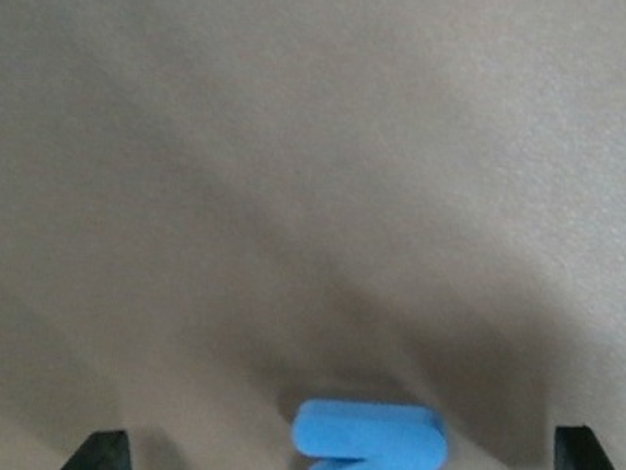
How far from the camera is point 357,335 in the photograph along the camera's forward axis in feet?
0.502

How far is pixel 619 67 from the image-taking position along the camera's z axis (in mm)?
136

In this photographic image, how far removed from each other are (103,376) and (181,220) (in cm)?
3.8

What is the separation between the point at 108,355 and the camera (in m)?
0.160

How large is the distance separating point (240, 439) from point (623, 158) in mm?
100

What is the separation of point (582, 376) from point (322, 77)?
0.083m

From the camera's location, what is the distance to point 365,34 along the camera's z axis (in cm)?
14.0

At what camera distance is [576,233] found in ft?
0.471

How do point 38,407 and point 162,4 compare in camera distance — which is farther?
point 38,407

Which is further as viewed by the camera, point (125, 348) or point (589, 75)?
point (125, 348)

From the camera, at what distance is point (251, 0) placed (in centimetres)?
14.1

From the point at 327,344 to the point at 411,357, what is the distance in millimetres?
18

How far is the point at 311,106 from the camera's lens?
144 millimetres

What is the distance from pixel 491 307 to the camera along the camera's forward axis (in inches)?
5.85

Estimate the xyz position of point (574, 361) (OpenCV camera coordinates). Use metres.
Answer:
(0.055, 0.027, 0.149)

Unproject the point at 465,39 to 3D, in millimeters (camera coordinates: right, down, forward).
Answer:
(30, -39, 138)

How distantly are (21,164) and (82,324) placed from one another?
35mm

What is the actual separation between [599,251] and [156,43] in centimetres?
9.9

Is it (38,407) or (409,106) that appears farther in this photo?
(38,407)

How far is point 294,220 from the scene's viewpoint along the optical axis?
0.489 ft

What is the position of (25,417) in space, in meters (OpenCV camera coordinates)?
(-0.061, 0.039, 0.165)
